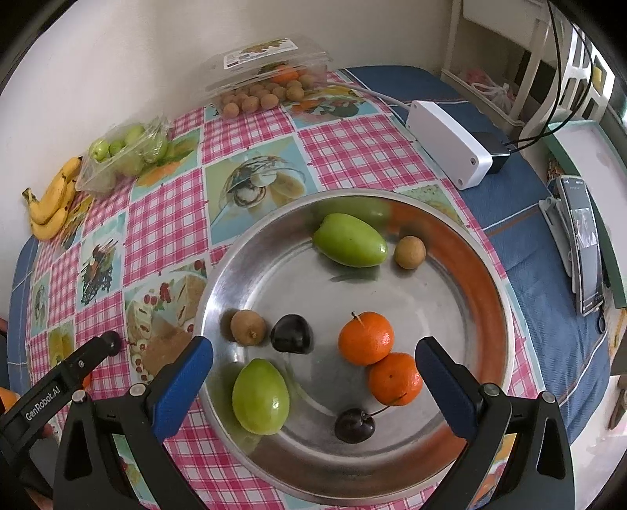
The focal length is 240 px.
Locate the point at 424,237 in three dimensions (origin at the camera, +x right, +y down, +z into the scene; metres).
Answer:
(0.090, -0.026, 0.178)

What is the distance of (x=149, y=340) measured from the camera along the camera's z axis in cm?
18.4

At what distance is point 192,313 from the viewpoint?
0.622ft

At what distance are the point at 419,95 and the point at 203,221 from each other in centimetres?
37.0

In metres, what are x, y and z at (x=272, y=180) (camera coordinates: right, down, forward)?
(-0.041, -0.091, 0.232)

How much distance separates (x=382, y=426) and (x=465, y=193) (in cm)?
23.4

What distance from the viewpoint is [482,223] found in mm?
193

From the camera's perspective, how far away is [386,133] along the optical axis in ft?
0.805

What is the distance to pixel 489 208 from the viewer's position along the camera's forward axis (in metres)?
0.199

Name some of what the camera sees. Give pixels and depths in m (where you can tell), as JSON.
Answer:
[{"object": "white power box", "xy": [449, 143], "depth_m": 0.193}, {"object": "cherry", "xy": [354, 425], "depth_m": 0.130}, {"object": "phone", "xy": [586, 243]}, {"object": "dark plum", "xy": [292, 334], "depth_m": 0.155}, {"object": "tray", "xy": [482, 251], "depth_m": 0.149}]

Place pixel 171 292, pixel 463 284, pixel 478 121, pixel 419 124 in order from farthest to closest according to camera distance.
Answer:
pixel 478 121
pixel 419 124
pixel 171 292
pixel 463 284

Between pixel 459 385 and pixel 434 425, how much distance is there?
4.31 inches

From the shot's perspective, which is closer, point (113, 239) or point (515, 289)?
point (515, 289)

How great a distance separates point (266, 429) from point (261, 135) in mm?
300

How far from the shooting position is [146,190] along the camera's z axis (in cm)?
25.3

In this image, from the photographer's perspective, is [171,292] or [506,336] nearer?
[506,336]

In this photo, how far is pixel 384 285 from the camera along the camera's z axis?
7.20 inches

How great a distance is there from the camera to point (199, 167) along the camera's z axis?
25.2cm
